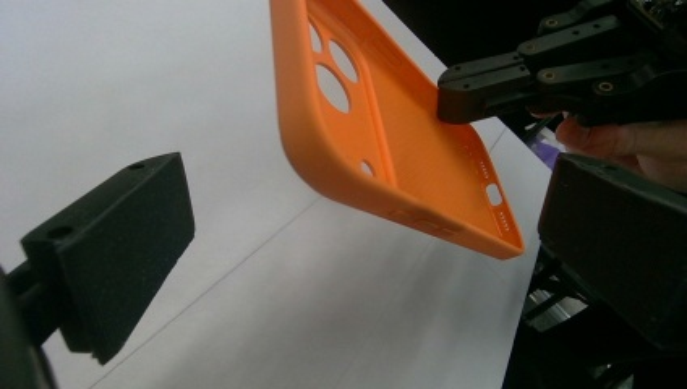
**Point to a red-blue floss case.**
not in frame

**Point to the case.**
(405, 154)

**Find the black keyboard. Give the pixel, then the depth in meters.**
not visible

